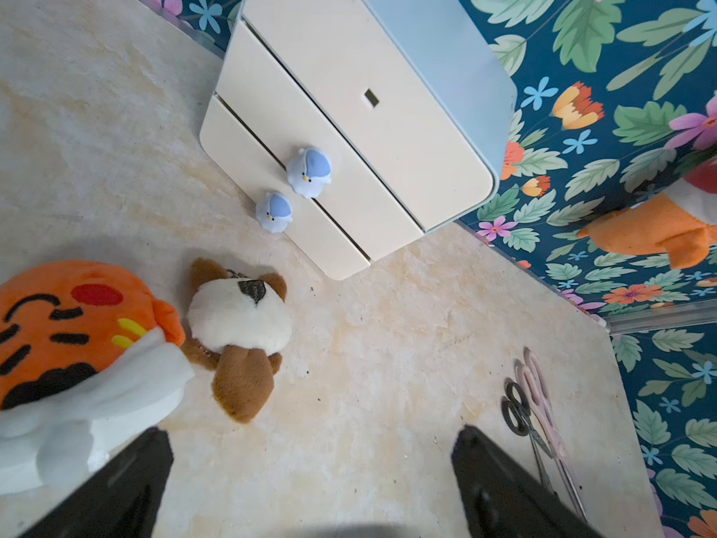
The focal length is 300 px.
Along the camera's viewing axis, the tiger plush at pixel (50, 335) is 11 cm out.
Between the dog plush at pixel (241, 322) and the tiger plush at pixel (50, 335), the distance is 9 cm.
For the spot at pixel (170, 312) versus the dog plush at pixel (241, 322), closer to the camera is the spot at pixel (170, 312).
The distance of the spot at pixel (202, 371) from the spot at pixel (445, 198) is about 20 cm.
The distance from the camera to the spot at pixel (287, 97) is 19 cm.
The camera sees the spot at pixel (417, 296) at a depth of 38 cm.
